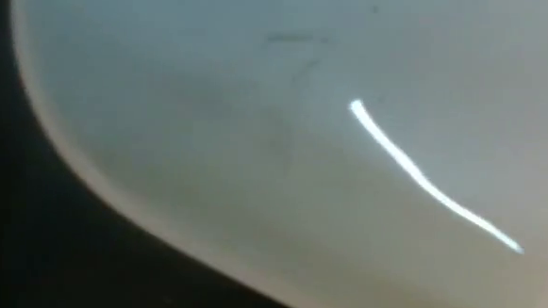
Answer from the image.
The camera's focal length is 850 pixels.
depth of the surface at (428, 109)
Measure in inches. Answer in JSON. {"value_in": 5.5}
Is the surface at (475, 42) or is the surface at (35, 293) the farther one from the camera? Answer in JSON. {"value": "surface at (35, 293)"}
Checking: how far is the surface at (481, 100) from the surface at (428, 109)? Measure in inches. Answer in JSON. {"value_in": 0.3}
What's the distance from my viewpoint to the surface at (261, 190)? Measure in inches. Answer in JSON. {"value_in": 5.7}
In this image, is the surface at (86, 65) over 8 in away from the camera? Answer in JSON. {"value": false}
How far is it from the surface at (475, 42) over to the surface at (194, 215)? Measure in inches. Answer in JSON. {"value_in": 2.2}
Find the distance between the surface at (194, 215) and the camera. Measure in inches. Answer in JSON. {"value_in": 5.8}
